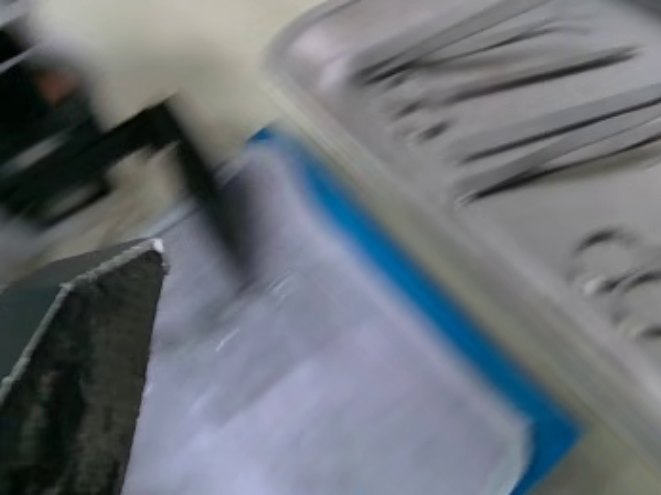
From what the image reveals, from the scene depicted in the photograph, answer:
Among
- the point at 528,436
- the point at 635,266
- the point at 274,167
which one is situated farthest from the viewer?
the point at 274,167

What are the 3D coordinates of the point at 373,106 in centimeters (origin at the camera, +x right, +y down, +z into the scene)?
(1.9, -6.2, 32.3)

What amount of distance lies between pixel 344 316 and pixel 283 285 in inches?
1.04

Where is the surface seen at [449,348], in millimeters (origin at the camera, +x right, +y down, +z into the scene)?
(37, 31, 229)

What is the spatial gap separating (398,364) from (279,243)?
68mm

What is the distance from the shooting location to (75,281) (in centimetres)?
7.5

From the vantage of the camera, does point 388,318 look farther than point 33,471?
Yes

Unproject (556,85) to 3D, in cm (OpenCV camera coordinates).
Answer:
(9.9, -7.1, 31.9)

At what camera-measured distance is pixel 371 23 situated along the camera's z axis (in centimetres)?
34.9

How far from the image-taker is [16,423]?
0.062m

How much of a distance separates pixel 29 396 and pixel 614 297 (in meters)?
0.209

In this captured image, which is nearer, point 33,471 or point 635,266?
point 33,471

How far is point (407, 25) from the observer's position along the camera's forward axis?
35.4 cm

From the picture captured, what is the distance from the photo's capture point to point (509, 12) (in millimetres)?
362

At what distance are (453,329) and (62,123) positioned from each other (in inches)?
5.81

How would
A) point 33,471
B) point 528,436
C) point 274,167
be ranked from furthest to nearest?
point 274,167 > point 528,436 > point 33,471

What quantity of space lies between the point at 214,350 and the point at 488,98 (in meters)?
0.163

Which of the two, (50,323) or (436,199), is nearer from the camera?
(50,323)

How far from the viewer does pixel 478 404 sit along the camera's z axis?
214 millimetres

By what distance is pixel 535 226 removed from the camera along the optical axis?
10.39 inches

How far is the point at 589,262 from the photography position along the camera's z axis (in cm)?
24.9

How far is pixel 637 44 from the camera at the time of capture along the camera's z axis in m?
0.331

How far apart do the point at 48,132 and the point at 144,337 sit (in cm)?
18.1
